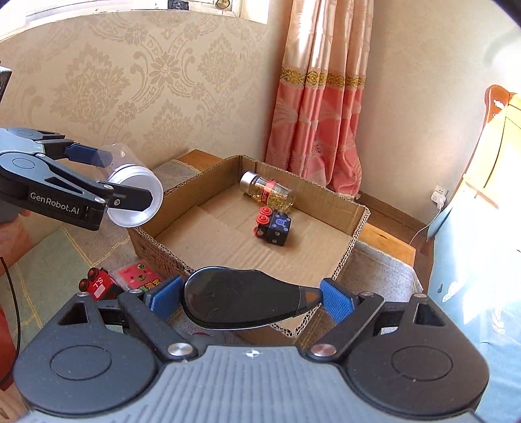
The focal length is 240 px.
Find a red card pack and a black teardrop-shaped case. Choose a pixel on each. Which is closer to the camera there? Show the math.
Red card pack: pixel (138, 278), depth ≈ 27.9 cm
Black teardrop-shaped case: pixel (241, 303), depth ≈ 11.8 cm
Comparison: 11.8 < 27.9
Closer: black teardrop-shaped case
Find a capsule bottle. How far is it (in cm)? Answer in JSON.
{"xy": [267, 193], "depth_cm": 39.3}
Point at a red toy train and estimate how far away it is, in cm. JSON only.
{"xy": [98, 286], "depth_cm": 25.2}
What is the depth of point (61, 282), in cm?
27.8
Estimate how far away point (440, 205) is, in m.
1.08
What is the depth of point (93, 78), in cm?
29.6
